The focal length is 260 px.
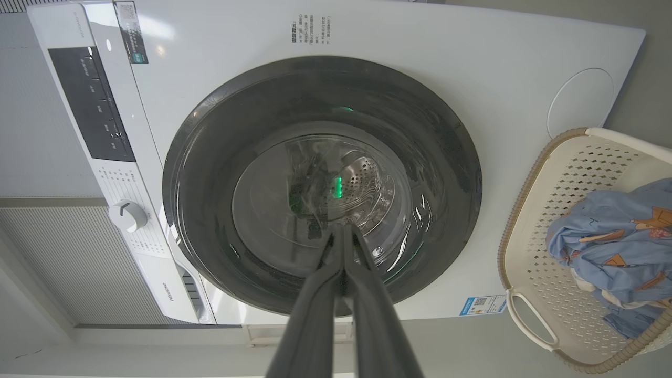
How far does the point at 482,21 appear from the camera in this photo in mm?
292

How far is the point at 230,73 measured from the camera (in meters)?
0.31

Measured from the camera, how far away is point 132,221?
395 mm

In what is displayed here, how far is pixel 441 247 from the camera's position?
0.42 m

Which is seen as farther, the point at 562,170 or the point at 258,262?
the point at 258,262

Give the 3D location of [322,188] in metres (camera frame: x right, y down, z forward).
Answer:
(-0.019, 0.001, 0.432)

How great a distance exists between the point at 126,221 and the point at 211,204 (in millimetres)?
148

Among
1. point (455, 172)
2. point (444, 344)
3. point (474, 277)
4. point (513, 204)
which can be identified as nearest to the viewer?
point (455, 172)

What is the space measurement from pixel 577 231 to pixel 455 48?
0.28 m

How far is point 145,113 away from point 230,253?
0.23 m

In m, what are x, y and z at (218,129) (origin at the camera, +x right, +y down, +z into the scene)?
(-0.133, -0.066, 0.299)

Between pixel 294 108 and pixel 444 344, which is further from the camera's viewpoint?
pixel 444 344

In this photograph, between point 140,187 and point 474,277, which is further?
point 474,277

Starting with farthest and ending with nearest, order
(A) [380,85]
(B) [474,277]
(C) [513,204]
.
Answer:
1. (B) [474,277]
2. (C) [513,204]
3. (A) [380,85]

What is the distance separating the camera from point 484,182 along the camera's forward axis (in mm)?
402

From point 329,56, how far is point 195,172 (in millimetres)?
214

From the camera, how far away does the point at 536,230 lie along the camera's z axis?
0.42 meters

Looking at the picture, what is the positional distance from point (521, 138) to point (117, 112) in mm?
540

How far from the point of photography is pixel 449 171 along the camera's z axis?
0.35 meters

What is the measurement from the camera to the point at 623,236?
11.50 inches

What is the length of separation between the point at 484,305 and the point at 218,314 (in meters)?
0.56

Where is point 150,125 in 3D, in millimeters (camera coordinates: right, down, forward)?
(-235, -79, 331)

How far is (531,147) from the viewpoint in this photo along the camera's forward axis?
0.38 metres
